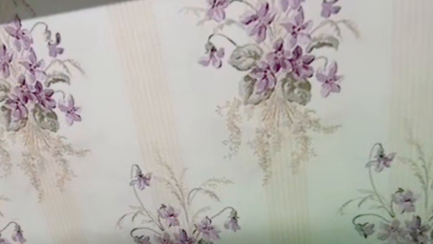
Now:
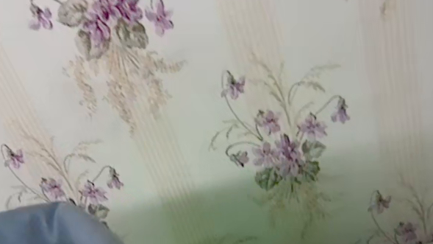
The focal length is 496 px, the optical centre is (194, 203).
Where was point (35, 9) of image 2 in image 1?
[210, 47]
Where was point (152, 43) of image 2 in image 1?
[313, 102]
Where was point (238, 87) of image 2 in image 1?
[385, 161]
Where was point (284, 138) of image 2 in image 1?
[416, 219]
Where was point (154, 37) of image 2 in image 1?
[317, 97]
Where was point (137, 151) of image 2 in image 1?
[264, 199]
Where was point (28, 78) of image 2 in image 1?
[181, 108]
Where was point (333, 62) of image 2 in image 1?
out of view
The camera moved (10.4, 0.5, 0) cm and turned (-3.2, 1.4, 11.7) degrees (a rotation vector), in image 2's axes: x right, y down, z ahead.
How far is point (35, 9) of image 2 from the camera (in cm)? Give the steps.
Match in image 1: (210, 47)
Lens distortion: small, but non-square pixels can throw off triangulation
Depth ≈ 39.8 cm
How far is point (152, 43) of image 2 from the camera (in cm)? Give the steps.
Match in image 1: (313, 102)
Lens distortion: small, but non-square pixels can throw off triangulation
Depth ≈ 41.0 cm
